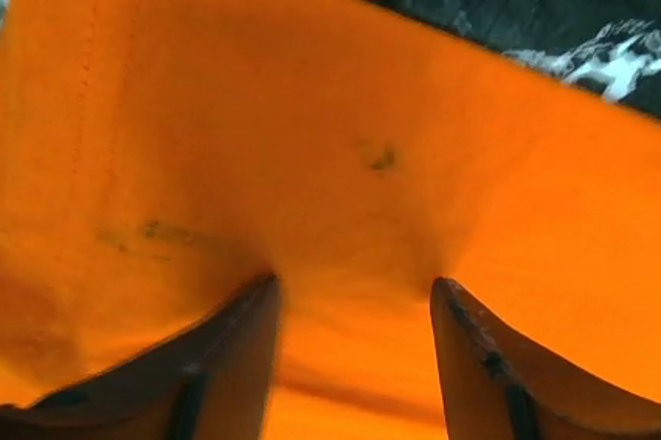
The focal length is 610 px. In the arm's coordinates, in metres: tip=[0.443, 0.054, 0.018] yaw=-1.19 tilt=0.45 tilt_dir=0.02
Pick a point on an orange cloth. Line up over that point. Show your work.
Orange cloth: at (207, 121)
Going straight down, the gripper lands at: (350, 290)
Error right in the image ≈ -0.031 m
Error up in the image ≈ 0.044 m
Image right, in the arm's axes = (cos(yaw), sin(yaw)) = (cos(-1.19), sin(-1.19)) = (0.372, -0.928)
Image up, in the arm's axes = (-sin(yaw), cos(yaw)) = (0.928, 0.372)
Move = error right × image right + error up × image up = -0.031 × (0.372, -0.928) + 0.044 × (0.928, 0.372) = (0.029, 0.045) m
Goal = tip + move = (0.443, 0.054) + (0.029, 0.045) = (0.472, 0.099) m
Length of the move = √(0.029² + 0.045²) = 0.054 m
Lined up before moving (within 0.02 m)? 0.054 ≥ 0.02, so no
